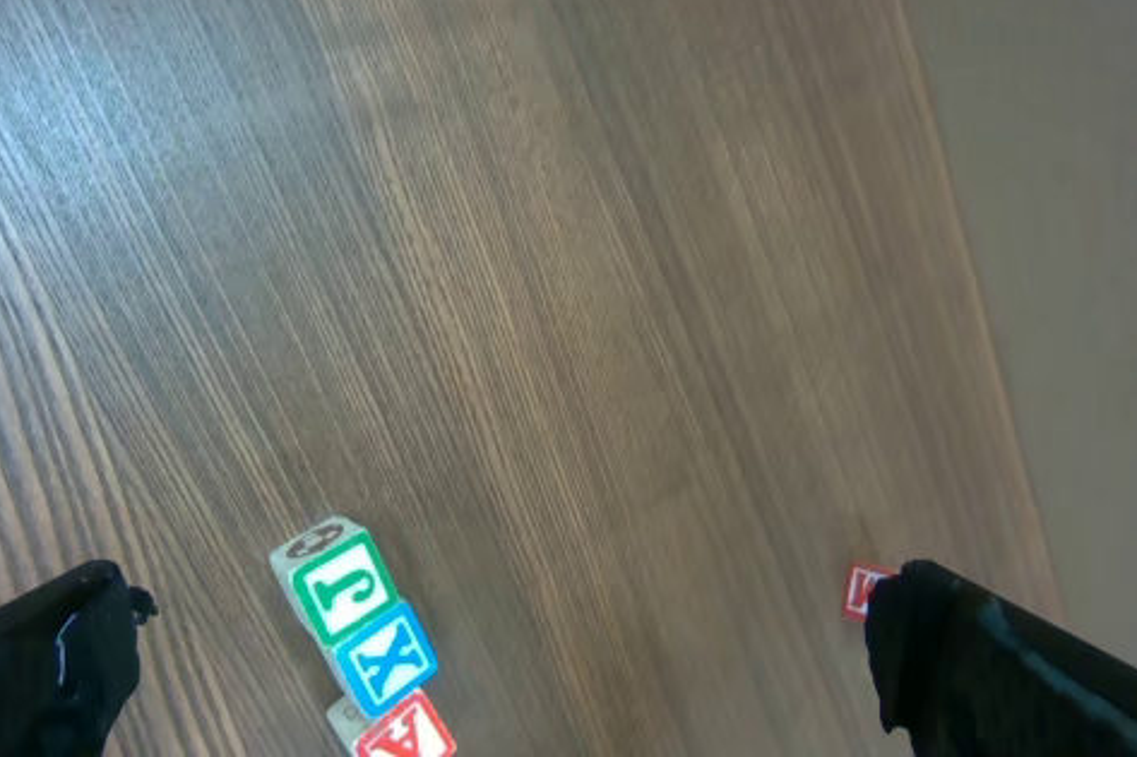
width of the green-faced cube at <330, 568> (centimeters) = 3.2
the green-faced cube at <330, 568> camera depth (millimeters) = 258
